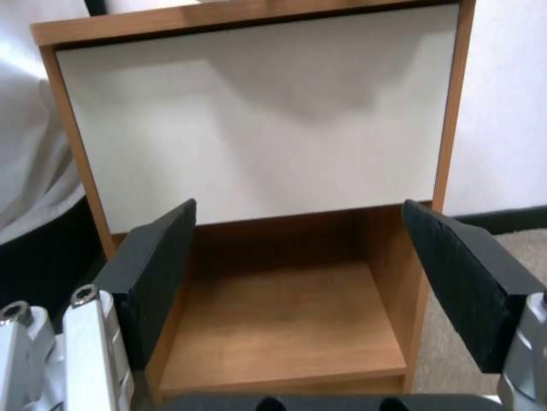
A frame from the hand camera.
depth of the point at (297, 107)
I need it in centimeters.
Maybe 26.1 cm.

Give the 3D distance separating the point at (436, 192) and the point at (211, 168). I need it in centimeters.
About 23.7 cm.

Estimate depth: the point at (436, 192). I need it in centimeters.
Looks like 29.5 cm.

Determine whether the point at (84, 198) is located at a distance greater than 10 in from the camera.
yes

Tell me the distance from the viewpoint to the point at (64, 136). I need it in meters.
0.338 m.

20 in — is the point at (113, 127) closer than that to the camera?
yes

